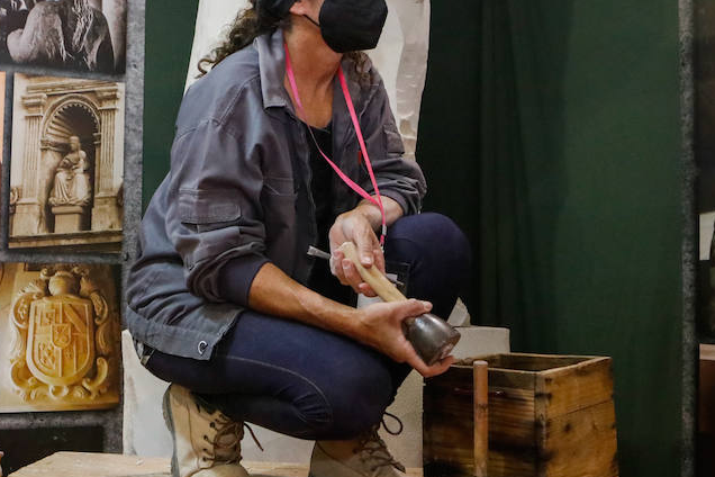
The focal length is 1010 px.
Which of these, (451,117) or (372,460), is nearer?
(372,460)

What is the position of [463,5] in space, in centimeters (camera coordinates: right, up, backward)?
(40, 90, -393)

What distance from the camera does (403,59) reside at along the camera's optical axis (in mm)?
3382

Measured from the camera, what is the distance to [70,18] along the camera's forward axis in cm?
335

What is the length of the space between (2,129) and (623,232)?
6.74 feet

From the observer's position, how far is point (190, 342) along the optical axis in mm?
2053

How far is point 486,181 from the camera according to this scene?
12.6 ft

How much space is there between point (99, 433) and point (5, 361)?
16.8 inches

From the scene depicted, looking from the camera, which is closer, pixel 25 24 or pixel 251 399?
pixel 251 399

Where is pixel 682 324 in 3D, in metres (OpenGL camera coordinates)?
(0.95, -0.25, -3.21)

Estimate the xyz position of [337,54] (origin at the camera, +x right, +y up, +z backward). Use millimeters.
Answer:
(-45, 414, -2263)

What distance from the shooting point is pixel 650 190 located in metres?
3.30

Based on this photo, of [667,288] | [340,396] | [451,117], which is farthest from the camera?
[451,117]

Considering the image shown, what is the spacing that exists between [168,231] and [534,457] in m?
0.89

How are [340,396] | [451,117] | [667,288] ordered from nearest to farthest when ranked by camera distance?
[340,396] → [667,288] → [451,117]

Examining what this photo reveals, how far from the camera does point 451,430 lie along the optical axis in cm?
230

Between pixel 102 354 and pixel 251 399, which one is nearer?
pixel 251 399

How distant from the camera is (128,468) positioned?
2.43m

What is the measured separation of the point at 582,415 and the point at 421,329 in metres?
0.58

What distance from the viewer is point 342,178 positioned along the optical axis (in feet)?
7.34

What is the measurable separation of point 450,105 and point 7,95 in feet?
5.55

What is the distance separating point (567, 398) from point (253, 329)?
711 millimetres

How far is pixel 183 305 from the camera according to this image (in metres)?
2.07
